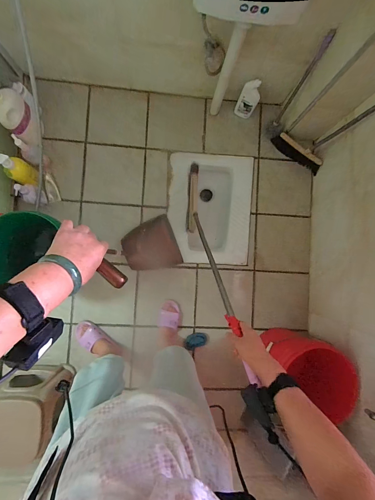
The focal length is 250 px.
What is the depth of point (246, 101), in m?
1.169
